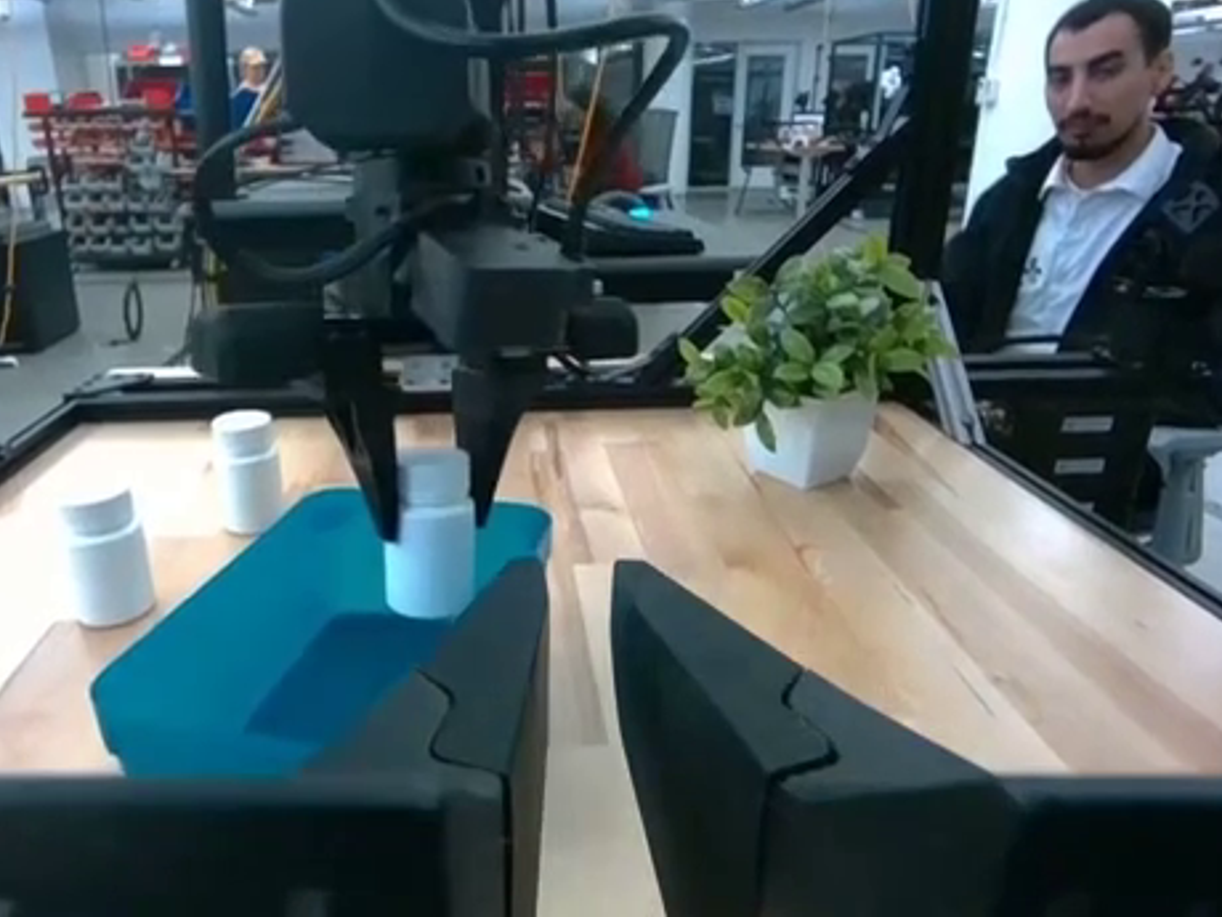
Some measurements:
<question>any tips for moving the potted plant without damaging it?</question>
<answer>Grip it by the rigid pot rather than the leaves, and keep it upright.</answer>
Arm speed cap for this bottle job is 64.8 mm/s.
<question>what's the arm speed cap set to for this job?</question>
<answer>64.8 mm/s</answer>
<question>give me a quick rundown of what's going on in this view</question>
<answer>A black robot gripper is holding a white bottle over a blue bin on a wooden tabletop, with two more white bottles standing to the left. A leafy plant in a white pot sits toward the back right, and a man in a dark jacket is beyond the table on the right. Behind it all is a workshop space with shelves and equipment.</answer>
<question>Hey, how wide's the white pill bottle at [429, 540]? Use a full sentence.</question>
<answer>Measured across, the white pill bottle at [429, 540] comes to 3.2 centimetres.</answer>
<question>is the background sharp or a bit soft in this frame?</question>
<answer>It's a bit soft, with the far shelves and doors lacking fine detail.</answer>
